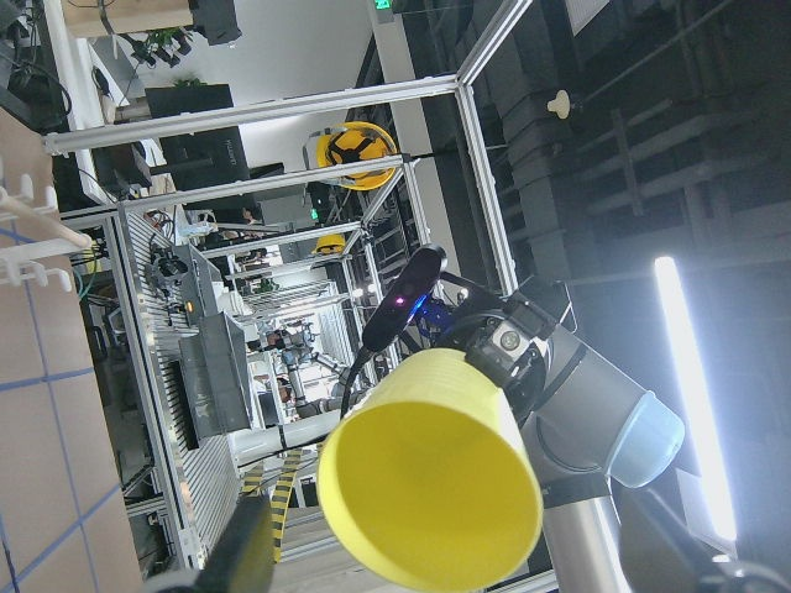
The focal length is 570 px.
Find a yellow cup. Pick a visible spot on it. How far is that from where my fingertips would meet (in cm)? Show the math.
Where the fingertips would meet: pixel (443, 504), depth ≈ 16.0 cm
Yellow cup: pixel (429, 493), depth ≈ 32.2 cm
Ahead = object depth - fingertip depth = 32.2 - 16.0 = 16.2 cm
Right of the fingertips ≈ 0.5 cm
Down from the fingertips ≈ 5.2 cm
Total distance = √(ahead² + right² + down²) = √(16.2² + 0.5² + 5.2²) = 17.0 cm
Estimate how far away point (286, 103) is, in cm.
134.5
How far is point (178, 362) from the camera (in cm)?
198.8
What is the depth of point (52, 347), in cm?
99.2
